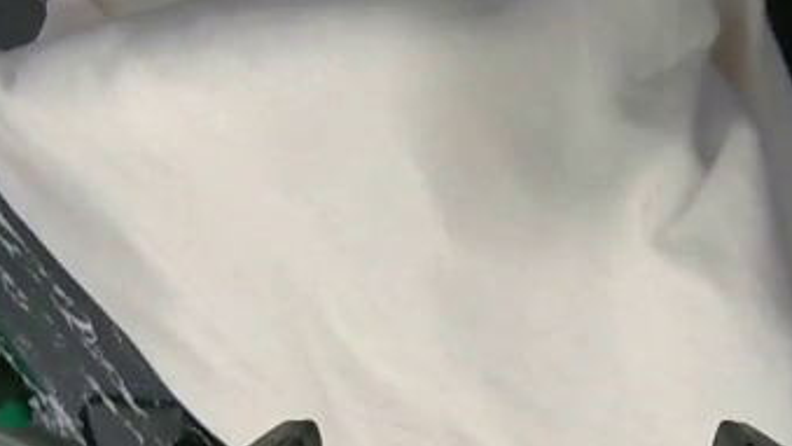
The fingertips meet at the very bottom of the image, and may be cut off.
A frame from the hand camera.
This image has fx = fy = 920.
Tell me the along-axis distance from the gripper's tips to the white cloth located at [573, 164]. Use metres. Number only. 0.036
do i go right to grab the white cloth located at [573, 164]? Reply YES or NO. YES.
